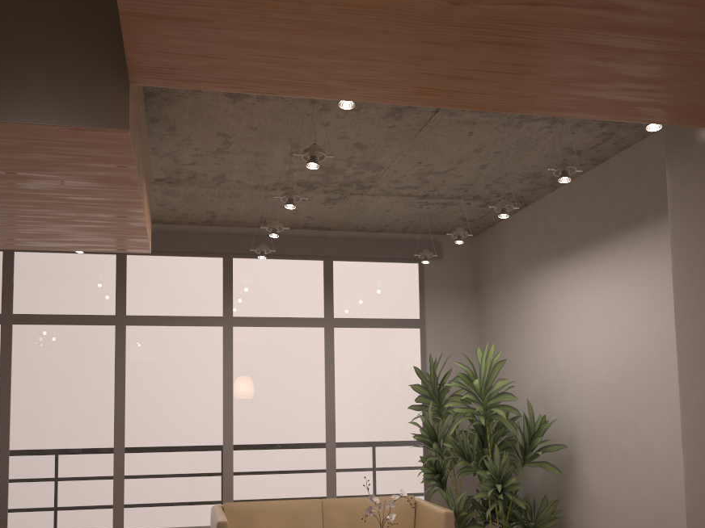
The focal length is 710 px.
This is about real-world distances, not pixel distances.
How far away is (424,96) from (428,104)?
80 mm

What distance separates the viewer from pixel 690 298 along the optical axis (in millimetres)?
3494

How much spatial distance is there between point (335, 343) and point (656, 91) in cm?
474

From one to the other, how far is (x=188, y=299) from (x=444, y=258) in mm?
2704

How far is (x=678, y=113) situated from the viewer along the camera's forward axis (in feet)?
10.2

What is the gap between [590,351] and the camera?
18.2 ft

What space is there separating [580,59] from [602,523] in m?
3.88

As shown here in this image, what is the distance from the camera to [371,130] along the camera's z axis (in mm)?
4812

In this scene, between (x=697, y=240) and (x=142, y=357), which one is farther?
(x=142, y=357)

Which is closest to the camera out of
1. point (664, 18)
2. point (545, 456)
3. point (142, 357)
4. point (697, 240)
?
point (664, 18)

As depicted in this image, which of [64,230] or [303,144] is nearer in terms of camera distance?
[64,230]

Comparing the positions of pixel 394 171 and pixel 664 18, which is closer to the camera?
pixel 664 18

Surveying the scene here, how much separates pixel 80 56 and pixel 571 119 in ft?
10.3

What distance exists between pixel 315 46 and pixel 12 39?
3.66ft

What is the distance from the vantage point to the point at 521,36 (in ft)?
8.03

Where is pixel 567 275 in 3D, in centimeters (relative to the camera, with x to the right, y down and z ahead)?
(176, 10, 594)

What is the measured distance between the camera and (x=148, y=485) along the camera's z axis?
21.3 feet

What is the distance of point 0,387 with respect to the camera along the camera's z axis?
635cm

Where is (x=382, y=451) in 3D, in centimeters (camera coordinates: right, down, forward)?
(30, 190, 709)

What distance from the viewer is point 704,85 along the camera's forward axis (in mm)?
2848

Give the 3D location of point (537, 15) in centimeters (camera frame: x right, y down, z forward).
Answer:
(57, -76, 233)

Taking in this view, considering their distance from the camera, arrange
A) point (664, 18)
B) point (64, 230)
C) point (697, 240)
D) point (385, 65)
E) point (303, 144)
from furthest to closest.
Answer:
point (303, 144) > point (64, 230) > point (697, 240) > point (385, 65) > point (664, 18)

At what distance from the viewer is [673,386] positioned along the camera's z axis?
4.62 metres
